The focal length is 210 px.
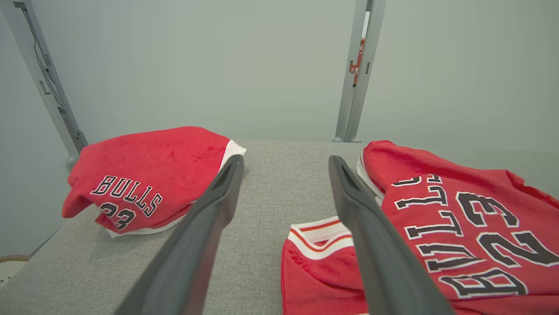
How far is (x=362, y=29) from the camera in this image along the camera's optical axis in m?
0.607

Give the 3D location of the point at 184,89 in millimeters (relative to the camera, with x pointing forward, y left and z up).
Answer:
(696, 311, 198)

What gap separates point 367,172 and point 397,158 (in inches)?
1.72

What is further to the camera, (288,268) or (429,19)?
(429,19)

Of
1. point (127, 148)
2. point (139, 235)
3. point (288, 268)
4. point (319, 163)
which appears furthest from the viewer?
point (319, 163)

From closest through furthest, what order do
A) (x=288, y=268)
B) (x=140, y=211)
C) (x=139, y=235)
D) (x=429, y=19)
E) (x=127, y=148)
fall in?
(x=288, y=268) < (x=140, y=211) < (x=139, y=235) < (x=127, y=148) < (x=429, y=19)

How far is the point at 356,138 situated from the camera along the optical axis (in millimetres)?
765

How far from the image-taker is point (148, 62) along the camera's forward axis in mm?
657

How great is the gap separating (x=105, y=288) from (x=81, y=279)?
0.031 m

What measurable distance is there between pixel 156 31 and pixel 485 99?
106.1 cm

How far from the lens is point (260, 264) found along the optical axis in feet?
0.692

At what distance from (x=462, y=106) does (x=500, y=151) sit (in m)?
0.309

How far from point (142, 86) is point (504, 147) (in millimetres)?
1307

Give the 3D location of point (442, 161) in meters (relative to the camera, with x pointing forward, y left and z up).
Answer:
(0.270, -0.210, -0.014)

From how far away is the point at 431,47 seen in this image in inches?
24.15

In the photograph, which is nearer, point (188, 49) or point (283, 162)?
point (283, 162)

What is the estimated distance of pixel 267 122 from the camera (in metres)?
0.742

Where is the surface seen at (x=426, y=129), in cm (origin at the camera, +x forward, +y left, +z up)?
(73.4, -51.5, 7.3)

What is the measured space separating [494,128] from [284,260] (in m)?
0.944

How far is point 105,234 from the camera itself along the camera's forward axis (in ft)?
0.797

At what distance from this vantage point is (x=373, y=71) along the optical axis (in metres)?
0.653

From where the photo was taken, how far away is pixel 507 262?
0.606 ft

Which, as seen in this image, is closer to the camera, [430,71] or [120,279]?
[120,279]
